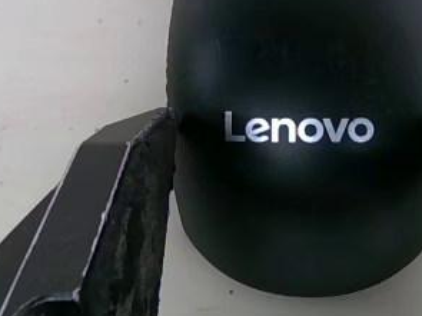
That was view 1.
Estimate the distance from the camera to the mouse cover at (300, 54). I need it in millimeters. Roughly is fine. 92 millimeters
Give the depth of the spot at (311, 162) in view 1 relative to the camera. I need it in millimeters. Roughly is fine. 91 millimeters
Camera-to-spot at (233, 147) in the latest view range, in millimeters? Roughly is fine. 95 millimeters
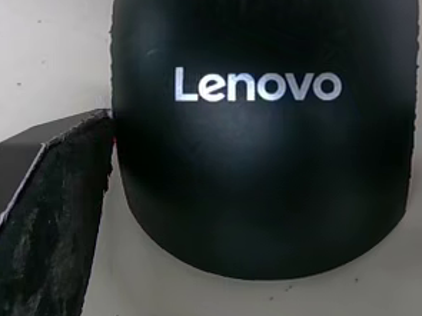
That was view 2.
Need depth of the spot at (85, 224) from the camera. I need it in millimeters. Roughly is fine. 89 millimeters
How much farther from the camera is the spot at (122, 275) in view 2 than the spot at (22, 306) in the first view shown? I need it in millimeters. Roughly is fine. 44 millimeters
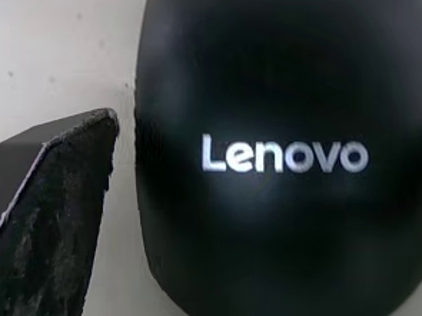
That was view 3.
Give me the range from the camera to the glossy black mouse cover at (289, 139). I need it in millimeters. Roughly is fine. 88 millimeters
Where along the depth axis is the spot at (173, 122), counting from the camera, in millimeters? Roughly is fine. 93 millimeters
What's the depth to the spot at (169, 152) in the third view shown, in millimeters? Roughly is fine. 93 millimeters
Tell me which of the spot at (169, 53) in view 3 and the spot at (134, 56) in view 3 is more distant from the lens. The spot at (134, 56) in view 3
